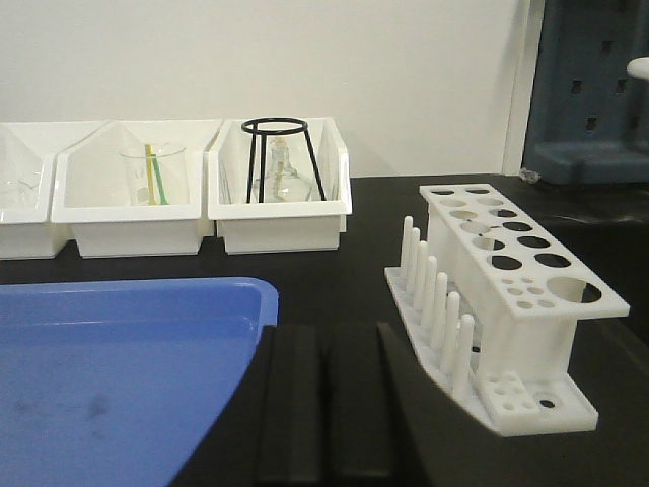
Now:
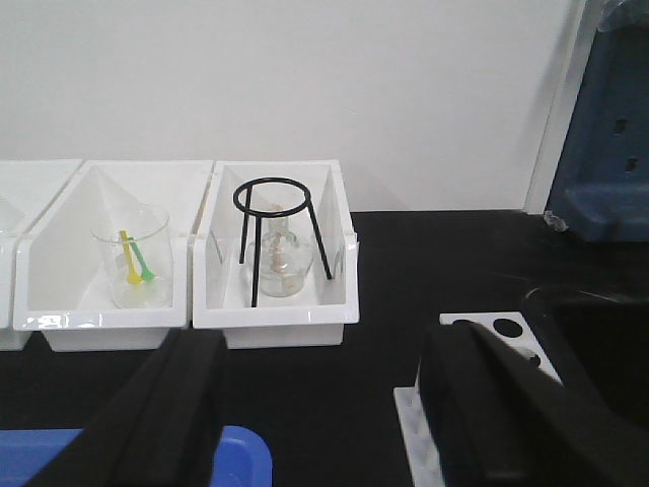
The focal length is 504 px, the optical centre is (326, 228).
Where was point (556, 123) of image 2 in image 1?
[521, 87]
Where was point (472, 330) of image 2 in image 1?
on the gripper
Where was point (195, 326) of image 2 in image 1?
[209, 217]
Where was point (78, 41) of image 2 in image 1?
[111, 21]
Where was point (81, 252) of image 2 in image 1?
[108, 185]
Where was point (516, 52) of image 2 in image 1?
[481, 26]
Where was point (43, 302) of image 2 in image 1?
[76, 208]
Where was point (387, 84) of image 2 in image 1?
[373, 56]
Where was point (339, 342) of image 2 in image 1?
[335, 246]
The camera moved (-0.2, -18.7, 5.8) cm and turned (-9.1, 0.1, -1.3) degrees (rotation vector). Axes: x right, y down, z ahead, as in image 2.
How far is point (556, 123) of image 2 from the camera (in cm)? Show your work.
In image 1: (521, 87)
Lens distortion: small
Corrected for the turn = (521, 87) rotated by (9.1, -0.1, 1.3) degrees = (536, 1)
Parallax in y = 1 - 123 = -122 px
Pixels from centre = 1 - 228 = -227 px
Depth = (focal length × move down - pixels from centre × move ahead) / parallax = (504 × (-18.7) - (-227) × 5.8) / (-122) = (-9424.8 - (-1316.6)) / (-122) = -8108.2 / (-122) = 66.5 cm
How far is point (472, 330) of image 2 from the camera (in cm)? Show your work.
In image 1: it moves with the camera, so can't triangulate
Depth by eye ≈ 10.8 cm
